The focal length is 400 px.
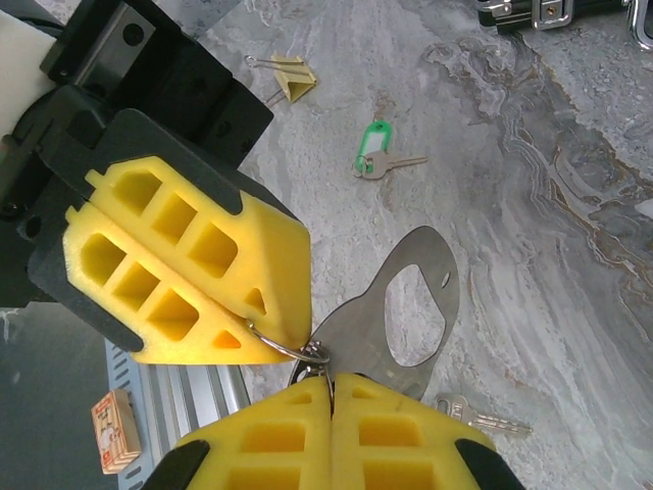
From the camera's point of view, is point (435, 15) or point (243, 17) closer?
point (435, 15)

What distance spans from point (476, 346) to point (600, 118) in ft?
0.562

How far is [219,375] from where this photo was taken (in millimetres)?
322

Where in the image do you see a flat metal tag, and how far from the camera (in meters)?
(370, 321), 0.279 meters

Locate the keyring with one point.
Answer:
(313, 358)

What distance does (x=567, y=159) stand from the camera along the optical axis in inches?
10.25

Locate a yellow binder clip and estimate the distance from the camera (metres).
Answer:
(291,79), 0.401 metres

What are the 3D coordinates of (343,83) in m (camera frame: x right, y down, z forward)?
(0.015, -0.157, 0.384)

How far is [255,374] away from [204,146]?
211 mm

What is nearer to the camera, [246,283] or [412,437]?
[412,437]

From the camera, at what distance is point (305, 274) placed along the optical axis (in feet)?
0.360

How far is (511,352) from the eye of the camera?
23.3cm

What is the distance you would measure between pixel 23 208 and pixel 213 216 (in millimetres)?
60

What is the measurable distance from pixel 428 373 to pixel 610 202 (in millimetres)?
152

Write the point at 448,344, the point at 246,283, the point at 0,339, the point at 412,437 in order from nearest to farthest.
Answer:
the point at 412,437 → the point at 246,283 → the point at 448,344 → the point at 0,339

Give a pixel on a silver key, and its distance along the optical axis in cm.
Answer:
[482, 417], 22.7 cm

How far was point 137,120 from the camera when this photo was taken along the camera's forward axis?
97 millimetres

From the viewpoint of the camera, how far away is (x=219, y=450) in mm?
62

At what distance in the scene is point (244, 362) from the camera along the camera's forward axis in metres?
0.095

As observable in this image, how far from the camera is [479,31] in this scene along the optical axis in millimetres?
333

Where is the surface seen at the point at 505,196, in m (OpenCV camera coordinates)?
(0.121, -0.033, 0.270)

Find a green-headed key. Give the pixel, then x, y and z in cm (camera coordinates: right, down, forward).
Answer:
(370, 147), at (3.6, -8.3, 33.7)
